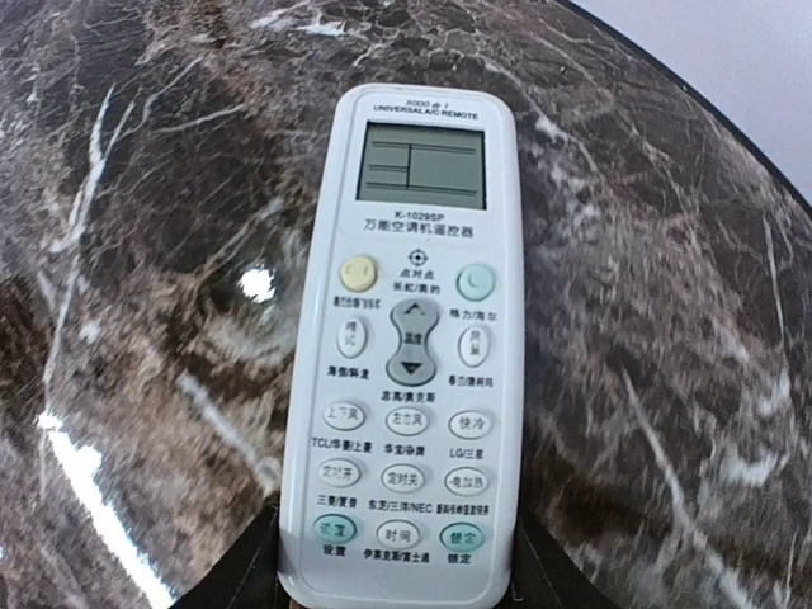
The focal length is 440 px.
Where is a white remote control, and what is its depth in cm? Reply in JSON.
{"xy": [404, 447], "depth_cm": 8.4}
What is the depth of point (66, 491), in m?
0.104
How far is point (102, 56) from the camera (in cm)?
15.9
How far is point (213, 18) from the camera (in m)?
0.157
